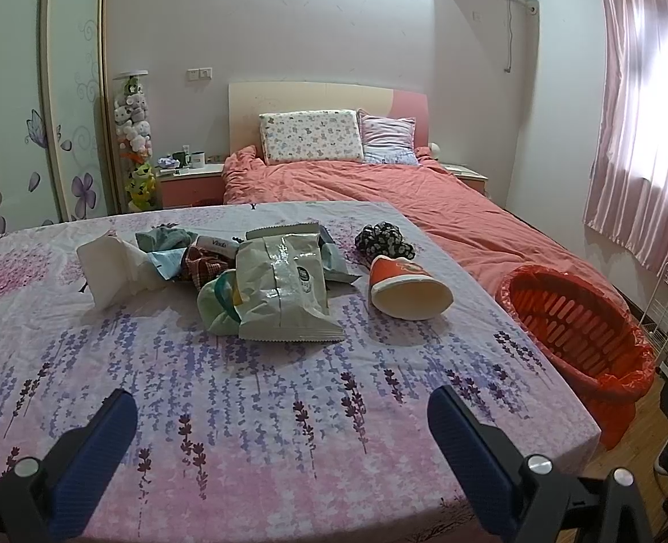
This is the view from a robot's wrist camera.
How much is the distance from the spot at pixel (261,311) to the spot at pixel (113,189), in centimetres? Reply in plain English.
The vector from the spot at pixel (261,311) to the spot at pixel (113,189) has a length of 195.5 cm.
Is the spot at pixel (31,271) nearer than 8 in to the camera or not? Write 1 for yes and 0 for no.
0
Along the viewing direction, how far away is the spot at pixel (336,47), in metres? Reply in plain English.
The spot at pixel (336,47) appears at a camera distance of 1.713 m.
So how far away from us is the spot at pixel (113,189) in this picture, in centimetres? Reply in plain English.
The spot at pixel (113,189) appears at a camera distance of 171.0 cm.
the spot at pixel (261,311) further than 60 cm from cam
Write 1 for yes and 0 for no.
0
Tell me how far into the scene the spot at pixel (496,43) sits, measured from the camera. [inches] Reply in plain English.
The z-distance from the camera to the spot at pixel (496,43) is 73.0 in.
